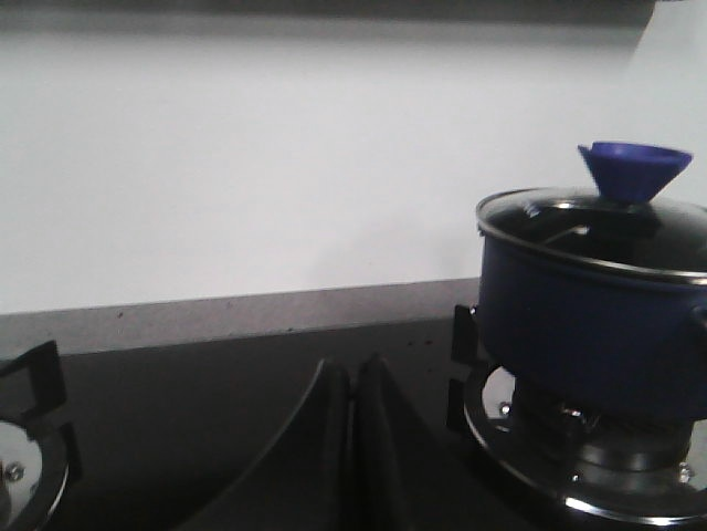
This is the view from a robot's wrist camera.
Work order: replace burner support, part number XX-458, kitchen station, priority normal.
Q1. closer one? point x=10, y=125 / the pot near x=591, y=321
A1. the pot near x=591, y=321

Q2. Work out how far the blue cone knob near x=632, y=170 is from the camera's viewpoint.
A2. about 0.296 metres

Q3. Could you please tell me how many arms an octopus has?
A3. An octopus has eight arms.

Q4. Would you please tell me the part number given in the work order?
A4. The part number is XX-458.

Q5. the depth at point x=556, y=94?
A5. about 0.580 metres

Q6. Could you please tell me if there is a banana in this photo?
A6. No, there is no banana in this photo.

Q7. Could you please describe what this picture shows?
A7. A dark blue pot with a glass lid sits on a burner at the right of a black cooktop, in front of a plain white wall, with part of another burner at the left edge.

